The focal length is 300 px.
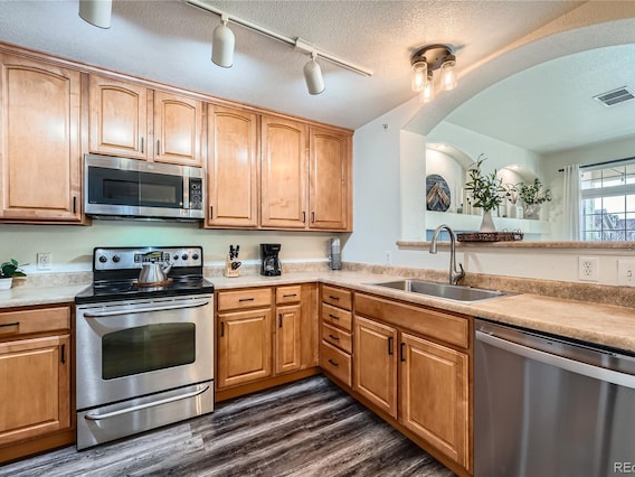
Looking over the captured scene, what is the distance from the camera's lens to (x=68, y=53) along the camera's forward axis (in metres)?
1.92

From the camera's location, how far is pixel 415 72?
179 cm

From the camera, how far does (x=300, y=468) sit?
5.22ft

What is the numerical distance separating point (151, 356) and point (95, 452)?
1.80ft

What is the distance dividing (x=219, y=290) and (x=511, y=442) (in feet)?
6.20

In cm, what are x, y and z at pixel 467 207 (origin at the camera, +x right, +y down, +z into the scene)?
(200, -41, 387)

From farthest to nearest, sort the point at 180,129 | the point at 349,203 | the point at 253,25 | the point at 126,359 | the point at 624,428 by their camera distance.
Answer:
1. the point at 349,203
2. the point at 180,129
3. the point at 126,359
4. the point at 253,25
5. the point at 624,428

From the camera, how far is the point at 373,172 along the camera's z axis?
2908mm

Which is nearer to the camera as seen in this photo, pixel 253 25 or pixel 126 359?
pixel 253 25

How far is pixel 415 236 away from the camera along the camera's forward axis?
2.64 metres

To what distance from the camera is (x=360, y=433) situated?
1.87 meters

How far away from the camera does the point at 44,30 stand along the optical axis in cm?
171

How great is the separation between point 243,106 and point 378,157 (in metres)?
1.30

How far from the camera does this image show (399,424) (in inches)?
71.3

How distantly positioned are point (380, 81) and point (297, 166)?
1069 millimetres

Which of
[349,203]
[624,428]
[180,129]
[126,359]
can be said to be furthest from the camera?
[349,203]

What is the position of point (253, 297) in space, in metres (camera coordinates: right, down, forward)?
(-0.49, 0.46, 2.33)

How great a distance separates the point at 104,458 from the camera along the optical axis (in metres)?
1.71

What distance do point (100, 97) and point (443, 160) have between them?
3.60 meters

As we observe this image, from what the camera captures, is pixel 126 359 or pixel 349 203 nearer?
pixel 126 359

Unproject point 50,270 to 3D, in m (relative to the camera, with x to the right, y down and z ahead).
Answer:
(-1.89, 0.23, 2.20)

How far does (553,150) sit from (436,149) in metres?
2.71

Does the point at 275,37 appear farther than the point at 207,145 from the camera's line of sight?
No
